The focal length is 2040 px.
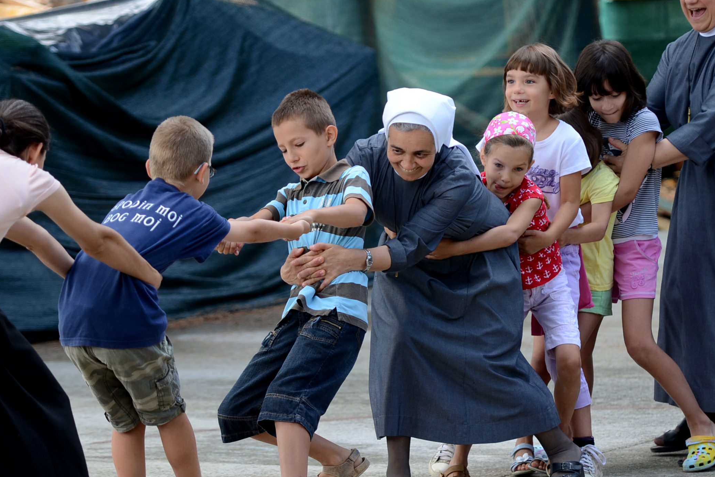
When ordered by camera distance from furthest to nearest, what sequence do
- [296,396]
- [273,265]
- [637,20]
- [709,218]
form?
1. [637,20]
2. [273,265]
3. [709,218]
4. [296,396]

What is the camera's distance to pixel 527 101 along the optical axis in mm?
7317

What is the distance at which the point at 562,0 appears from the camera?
57.2ft

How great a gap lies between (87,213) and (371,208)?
24.3ft

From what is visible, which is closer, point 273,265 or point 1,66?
point 1,66

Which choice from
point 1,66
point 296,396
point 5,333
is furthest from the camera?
point 1,66

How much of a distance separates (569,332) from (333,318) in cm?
103

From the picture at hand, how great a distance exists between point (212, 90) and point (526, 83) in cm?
791

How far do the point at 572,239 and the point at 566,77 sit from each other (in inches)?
24.1

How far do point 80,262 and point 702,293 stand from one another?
2.81m

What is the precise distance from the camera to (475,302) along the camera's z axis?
6.66 meters

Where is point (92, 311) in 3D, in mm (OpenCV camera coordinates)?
(-765, 210, 5887)

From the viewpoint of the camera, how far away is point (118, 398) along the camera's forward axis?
6241mm

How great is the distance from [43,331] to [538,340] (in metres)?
6.01

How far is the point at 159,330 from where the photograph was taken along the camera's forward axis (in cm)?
604

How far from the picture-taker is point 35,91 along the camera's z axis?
1295 cm

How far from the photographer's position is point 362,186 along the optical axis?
632cm

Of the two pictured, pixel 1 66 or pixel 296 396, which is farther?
pixel 1 66

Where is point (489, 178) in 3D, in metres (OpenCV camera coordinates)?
(0.45, -0.21, 6.94)

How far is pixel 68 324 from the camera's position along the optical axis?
5.96m

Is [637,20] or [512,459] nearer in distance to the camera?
[512,459]

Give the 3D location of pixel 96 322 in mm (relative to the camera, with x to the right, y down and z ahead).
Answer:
(-751, 241, 5872)

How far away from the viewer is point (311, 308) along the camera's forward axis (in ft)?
21.1
